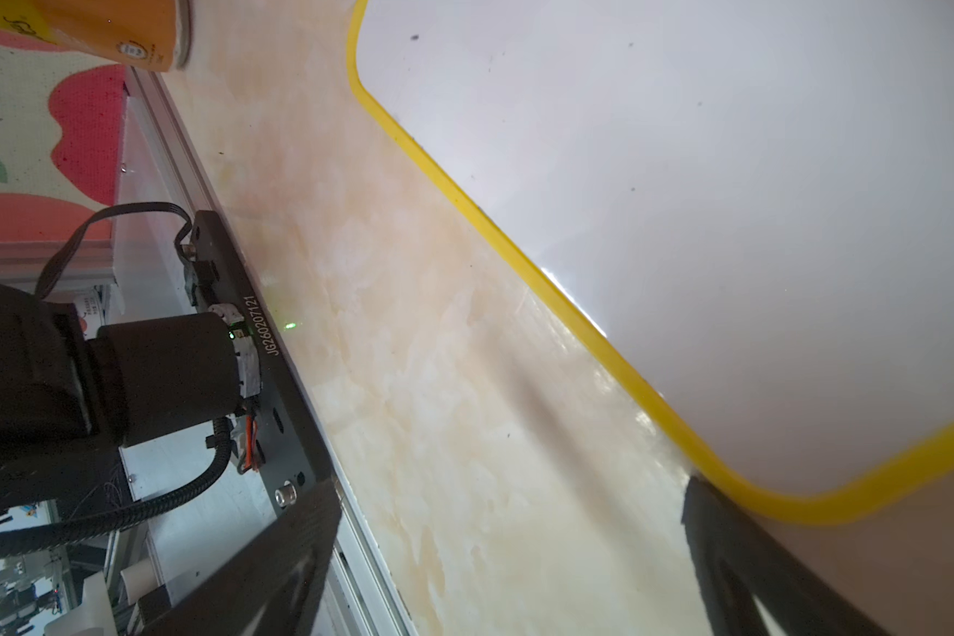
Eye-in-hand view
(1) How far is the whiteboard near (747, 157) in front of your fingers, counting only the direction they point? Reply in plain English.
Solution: Looks like 2.6 cm.
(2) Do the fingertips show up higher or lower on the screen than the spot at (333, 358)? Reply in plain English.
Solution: The fingertips are lower in the photo.
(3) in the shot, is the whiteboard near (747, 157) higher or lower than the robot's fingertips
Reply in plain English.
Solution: In the shot, the whiteboard near (747, 157) appears higher than the robot's fingertips.
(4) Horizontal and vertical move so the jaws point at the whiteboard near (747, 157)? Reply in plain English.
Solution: Translate 5.4 cm to the right and 7.8 cm up.
